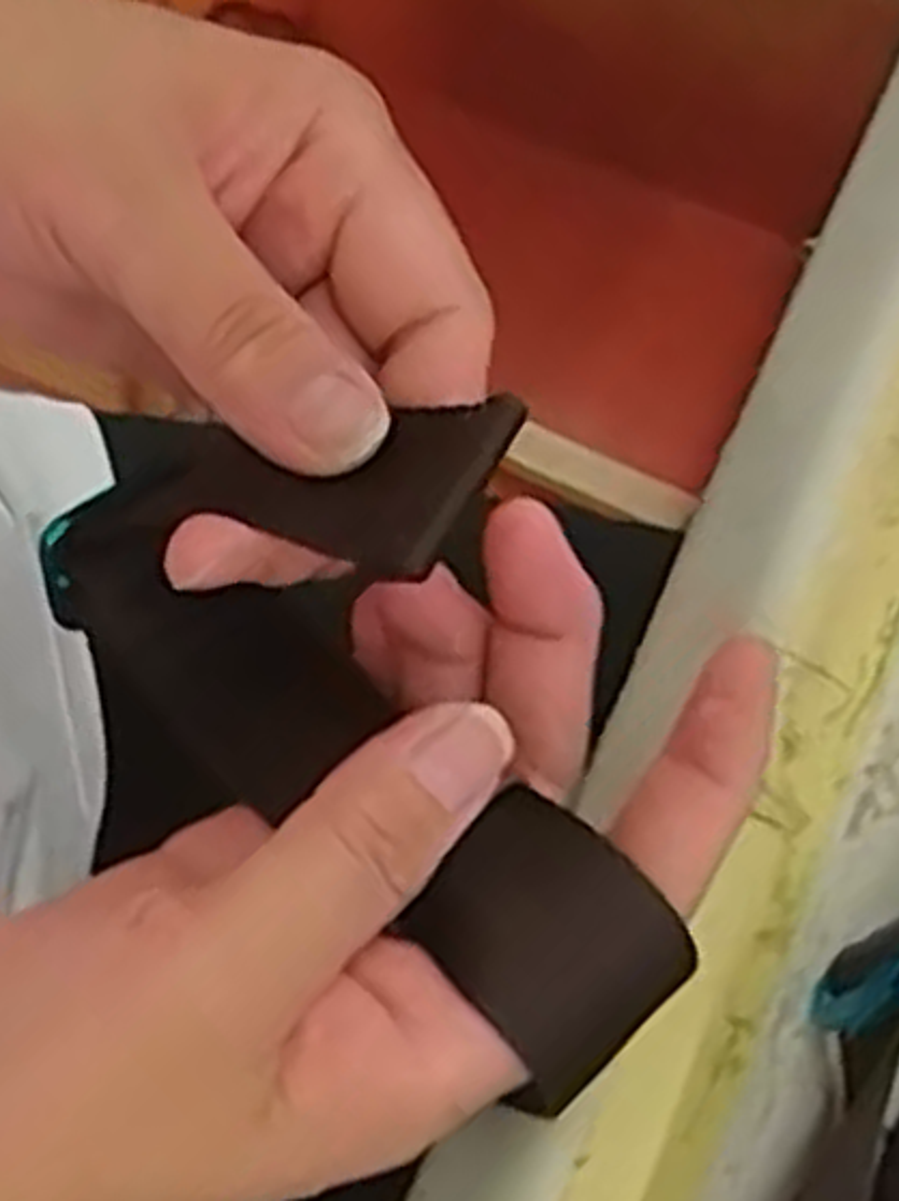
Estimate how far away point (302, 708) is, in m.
0.240
